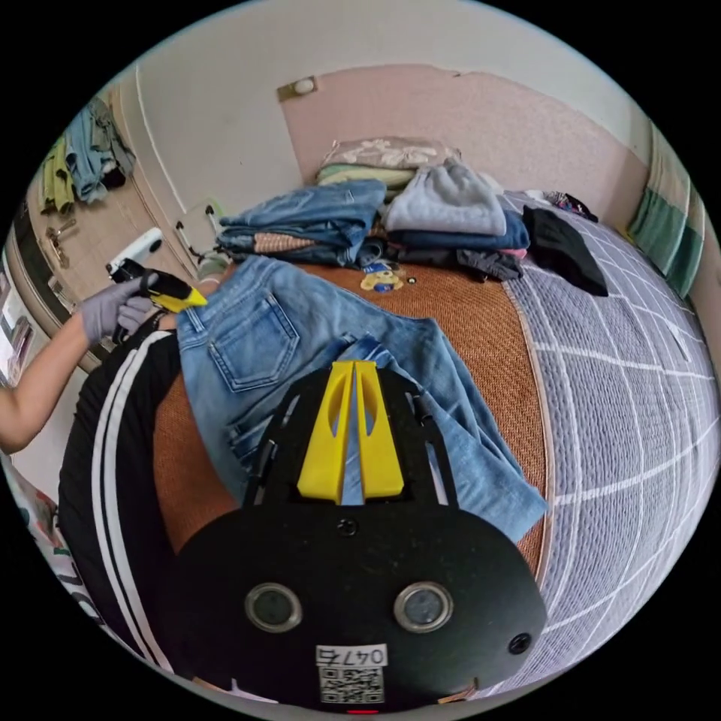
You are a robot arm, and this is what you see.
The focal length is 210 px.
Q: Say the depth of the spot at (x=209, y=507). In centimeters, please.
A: 22.2 cm
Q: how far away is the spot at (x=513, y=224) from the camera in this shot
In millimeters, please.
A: 295 mm
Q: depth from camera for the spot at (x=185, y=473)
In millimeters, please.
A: 251 mm
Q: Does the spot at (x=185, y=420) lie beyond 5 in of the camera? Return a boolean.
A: true
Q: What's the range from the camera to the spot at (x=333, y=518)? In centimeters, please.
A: 4.7 cm
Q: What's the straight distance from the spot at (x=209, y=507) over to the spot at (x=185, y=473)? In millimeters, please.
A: 80 mm
